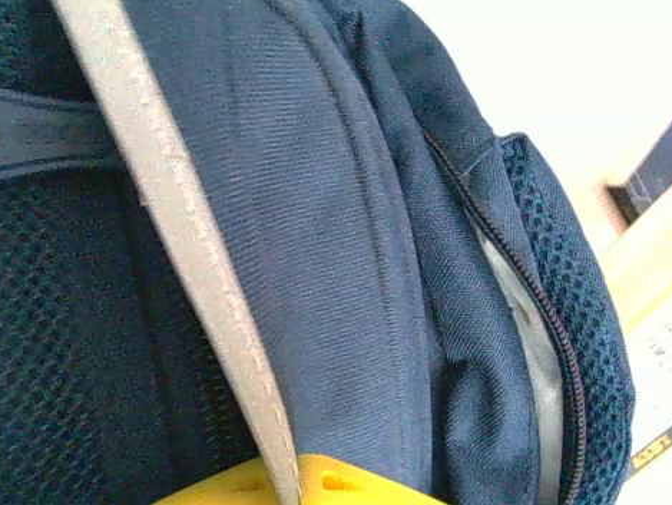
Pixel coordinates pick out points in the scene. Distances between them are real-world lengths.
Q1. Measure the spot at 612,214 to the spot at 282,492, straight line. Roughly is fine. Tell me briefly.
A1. Around 24 cm, point to point.

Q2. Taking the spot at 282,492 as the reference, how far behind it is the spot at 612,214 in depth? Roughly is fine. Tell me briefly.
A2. 20 cm, approximately.

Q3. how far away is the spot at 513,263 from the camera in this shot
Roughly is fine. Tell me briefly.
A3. Depth: 14 cm.

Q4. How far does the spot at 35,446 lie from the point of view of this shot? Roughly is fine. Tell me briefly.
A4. Maybe 8 cm.

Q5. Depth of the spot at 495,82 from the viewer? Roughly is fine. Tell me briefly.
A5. About 23 cm from the camera.

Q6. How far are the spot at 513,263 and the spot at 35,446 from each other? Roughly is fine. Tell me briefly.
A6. Close to 11 cm.

